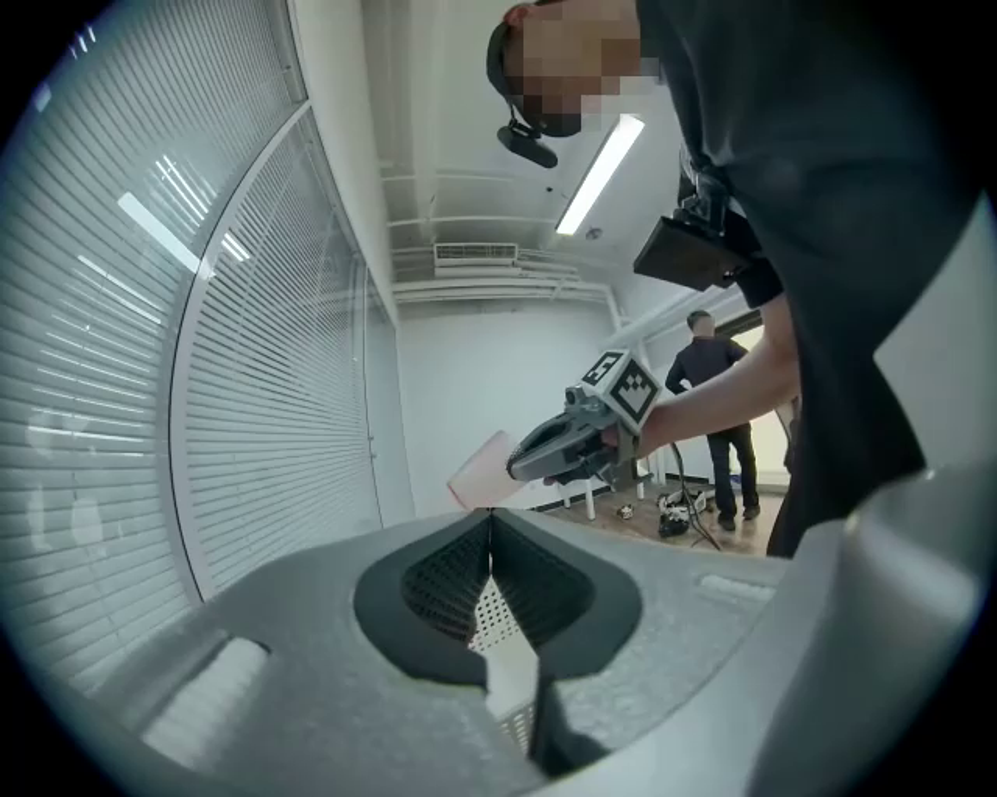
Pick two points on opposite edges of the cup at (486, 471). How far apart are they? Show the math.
Real size ~ 6.9 cm
Opposite edges: (472, 456), (510, 497)
Size in the image = sqrt((510 - 472)**2 + (497 - 456)**2) = 56 px
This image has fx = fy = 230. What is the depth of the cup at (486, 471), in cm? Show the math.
Depth = focal length * real size / size in the image = 230 * 6.9 / 56 = 28.3 cm
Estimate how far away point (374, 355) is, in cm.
160.8
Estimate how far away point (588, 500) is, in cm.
242.2
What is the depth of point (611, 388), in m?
0.229
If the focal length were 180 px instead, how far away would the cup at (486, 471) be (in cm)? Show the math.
Depth = focal length * real size / size in the image = 180 * 6.9 / 56 = 22.2 cm
